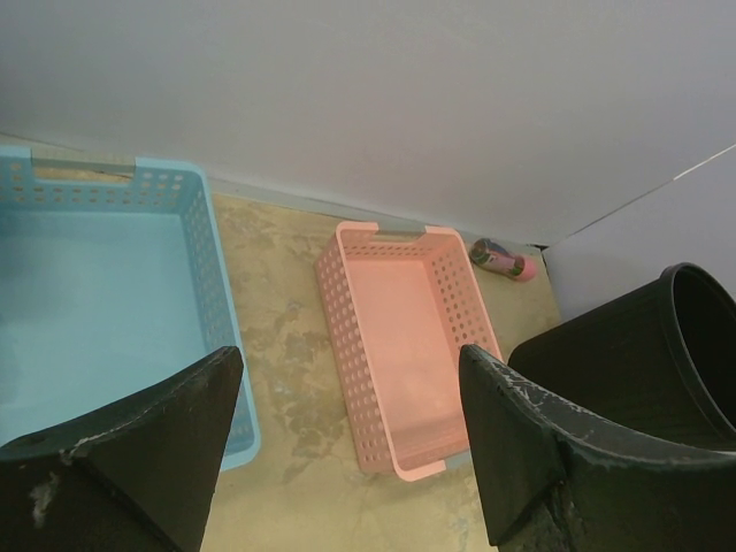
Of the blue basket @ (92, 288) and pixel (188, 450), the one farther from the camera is the blue basket @ (92, 288).
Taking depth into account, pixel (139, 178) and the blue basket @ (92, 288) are twelve centimetres apart.
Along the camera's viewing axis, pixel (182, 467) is ten centimetres out.
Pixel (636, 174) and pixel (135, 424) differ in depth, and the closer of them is pixel (135, 424).
